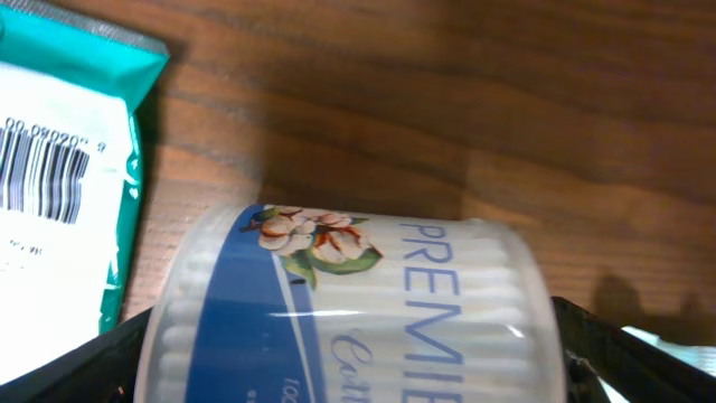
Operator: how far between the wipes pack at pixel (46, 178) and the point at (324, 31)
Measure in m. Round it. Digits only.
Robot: 0.11
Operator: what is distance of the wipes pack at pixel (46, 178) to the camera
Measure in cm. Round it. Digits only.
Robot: 12
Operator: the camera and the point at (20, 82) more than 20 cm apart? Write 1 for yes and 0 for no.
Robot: 0
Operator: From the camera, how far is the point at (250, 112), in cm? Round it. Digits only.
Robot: 13
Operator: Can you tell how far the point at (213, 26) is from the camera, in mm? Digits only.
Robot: 128
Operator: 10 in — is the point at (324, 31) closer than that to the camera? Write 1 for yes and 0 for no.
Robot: 1
